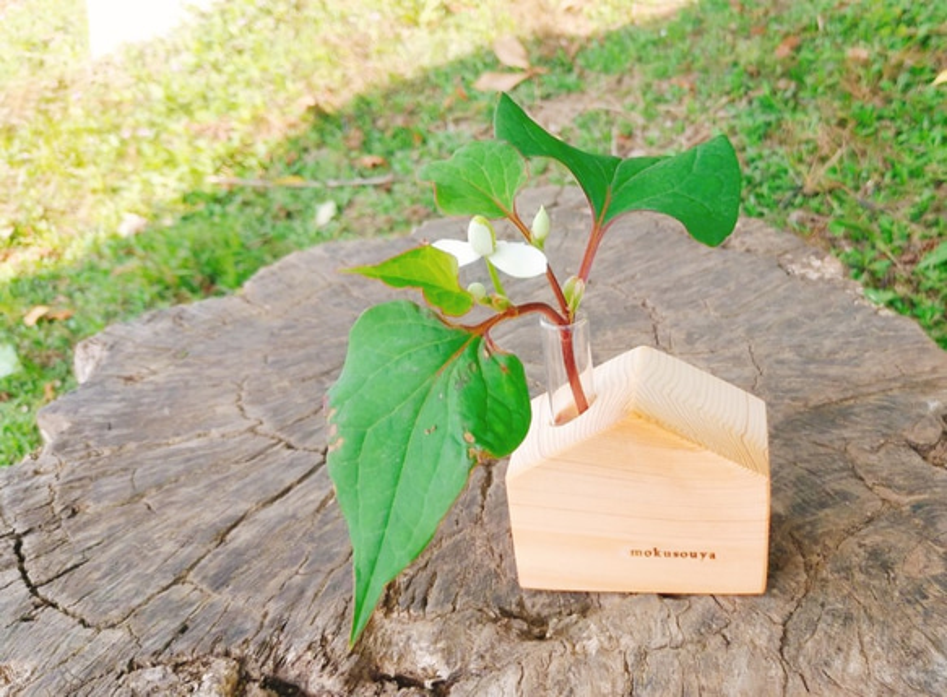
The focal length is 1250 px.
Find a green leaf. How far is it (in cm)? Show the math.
Position in the image: (413, 434)
Edge pixels: (351, 639), (445, 327)
Apparent size = √((445 - 351)² + (639 - 327)²) = 326 px
Physical size ≈ 8.0 cm
Depth = focal length · physical size / apparent size = 1250 · 8.0 / 326 = 30.7 cm
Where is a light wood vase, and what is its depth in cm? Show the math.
Position in the image: (644, 486)
Edge pixels: (510, 522), (767, 450)
Apparent size = √((767 - 510)² + (522 - 450)²) = 267 px
Physical size ≈ 7.8 cm
Depth = focal length · physical size / apparent size = 1250 · 7.8 / 267 = 36.5 cm
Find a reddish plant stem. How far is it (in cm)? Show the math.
Position in the image: (562, 340)
Edge pixels: (509, 307), (587, 397)
Apparent size = √((587 - 509)² + (397 - 307)²) = 119 px
Physical size ≈ 3.3 cm
Depth = focal length · physical size / apparent size = 1250 · 3.3 / 119 = 34.7 cm
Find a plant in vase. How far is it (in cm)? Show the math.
Position in the image: (454, 363)
Edge pixels: (351, 636), (717, 138)
Apparent size = √((717 - 351)² + (636 - 138)²) = 618 px
Physical size ≈ 15.4 cm
Depth = focal length · physical size / apparent size = 1250 · 15.4 / 618 = 31.1 cm
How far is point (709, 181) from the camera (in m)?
0.343
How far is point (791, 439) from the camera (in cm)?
41.9
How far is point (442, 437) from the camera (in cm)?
30.8
